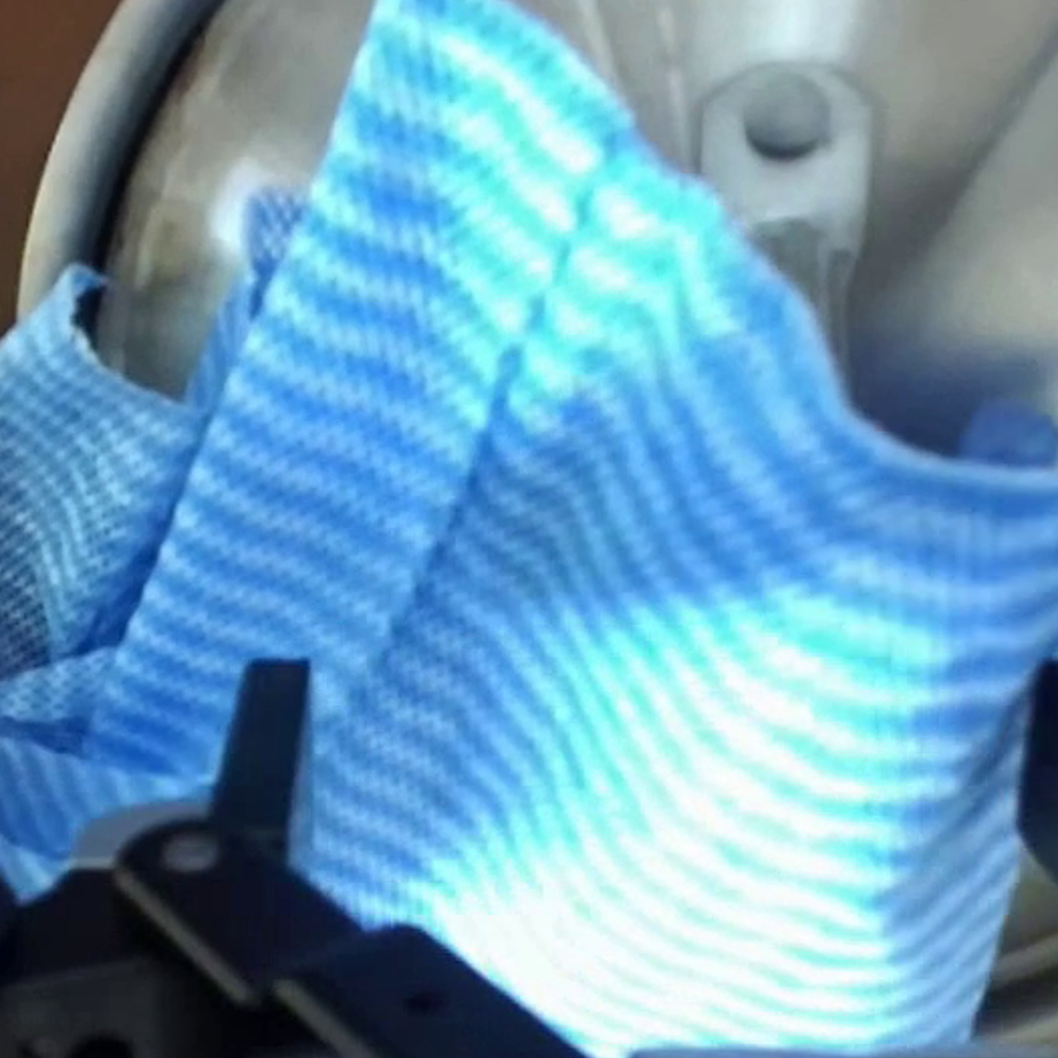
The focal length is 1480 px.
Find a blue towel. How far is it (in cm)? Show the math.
Location: (674, 617)
Edges: (29, 316), (1017, 850)
Size in the image = √((1017 - 29)² + (850 - 316)²) = 1123 px
Actual size ≈ 13.5 cm
Depth = focal length × actual size / size in the image = 1480 × 13.5 / 1123 = 17.8 cm
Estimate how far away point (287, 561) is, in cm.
17.9
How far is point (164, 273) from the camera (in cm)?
20.2
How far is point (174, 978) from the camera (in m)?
0.111
